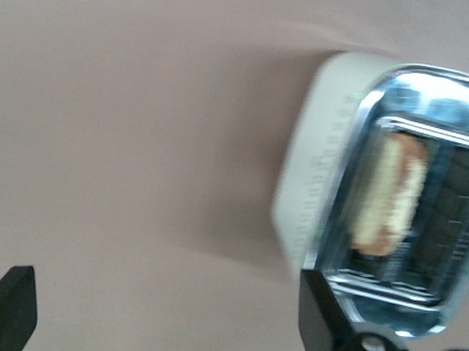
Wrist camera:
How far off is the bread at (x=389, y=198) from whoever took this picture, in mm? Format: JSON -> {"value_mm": 380}
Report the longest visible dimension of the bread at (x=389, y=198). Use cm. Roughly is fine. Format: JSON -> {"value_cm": 11}
